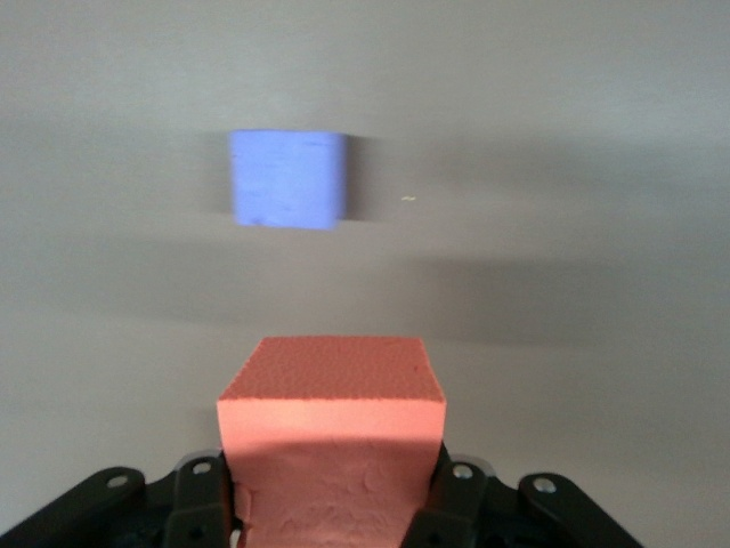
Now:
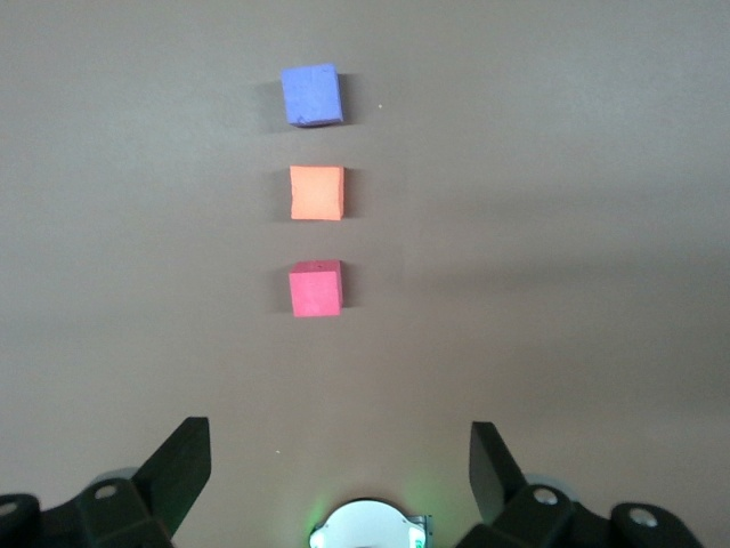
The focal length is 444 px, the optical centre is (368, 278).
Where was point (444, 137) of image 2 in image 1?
[508, 264]
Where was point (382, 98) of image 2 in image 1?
[415, 186]
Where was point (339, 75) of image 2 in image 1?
[346, 137]
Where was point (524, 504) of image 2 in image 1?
on the gripper
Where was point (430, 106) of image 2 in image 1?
[494, 212]
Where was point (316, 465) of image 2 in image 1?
out of view
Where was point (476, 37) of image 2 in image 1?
[599, 108]
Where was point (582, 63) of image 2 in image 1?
out of view
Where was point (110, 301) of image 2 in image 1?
out of view
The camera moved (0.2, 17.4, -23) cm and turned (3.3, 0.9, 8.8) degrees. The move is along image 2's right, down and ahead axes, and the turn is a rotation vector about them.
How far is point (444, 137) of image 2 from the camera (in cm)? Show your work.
In image 1: (508, 264)
Lens distortion: small
With the camera's turn undone = (508, 264) rotated by (-3.3, -0.9, -8.8) degrees = (498, 269)
Disparity in y = 269 - 137 = 132 px
Pixels from centre = 269 - 278 = -9 px
Depth = (focal length * move down - pixels from centre * move ahead) / disparity = (444 * 17.4 - (-9) * (-23)) / 132 = (7725.6 - 207) / 132 = 7518.6 / 132 = 57.0 cm
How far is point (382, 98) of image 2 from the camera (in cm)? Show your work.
In image 1: (415, 186)
Lens distortion: small
With the camera's turn undone = (415, 186) rotated by (-3.3, -0.9, -8.8) degrees = (395, 207)
Disparity in y = 207 - 98 = 109 px
Pixels from centre = 207 - 278 = -71 px
Depth = (focal length * move down - pixels from centre * move ahead) / disparity = (444 * 17.4 - (-71) * (-23)) / 109 = (7725.6 - 1633) / 109 = 6092.6 / 109 = 55.9 cm
